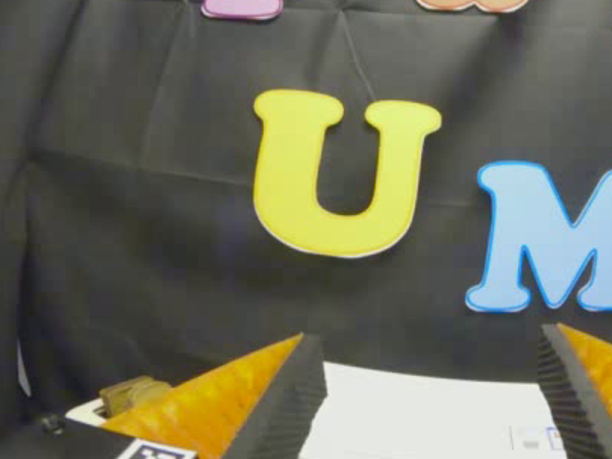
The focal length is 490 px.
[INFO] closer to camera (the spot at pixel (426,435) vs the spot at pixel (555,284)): spot at pixel (426,435)
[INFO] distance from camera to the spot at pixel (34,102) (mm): 923
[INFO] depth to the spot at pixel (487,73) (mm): 838
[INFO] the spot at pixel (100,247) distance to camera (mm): 941
